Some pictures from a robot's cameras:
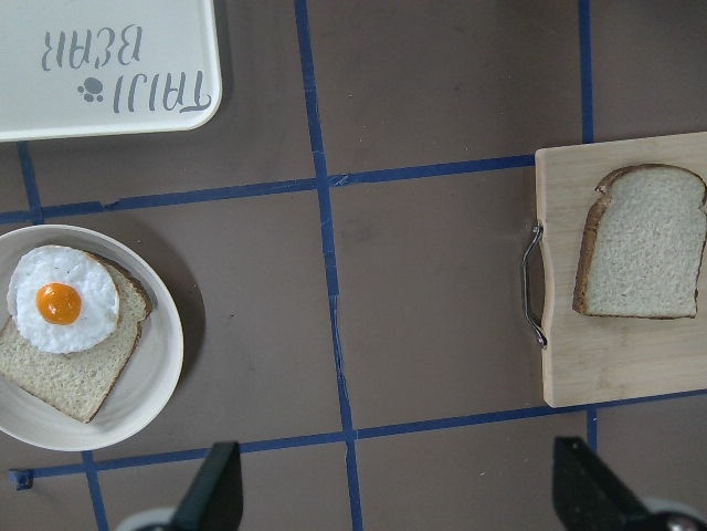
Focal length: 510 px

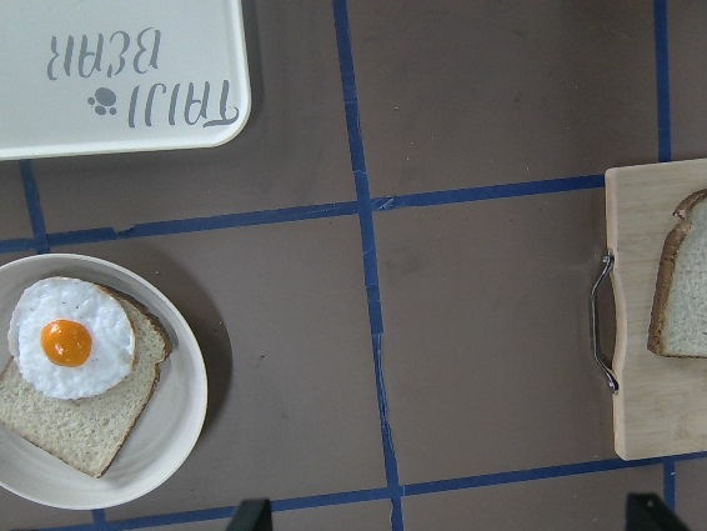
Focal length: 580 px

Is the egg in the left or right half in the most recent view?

left

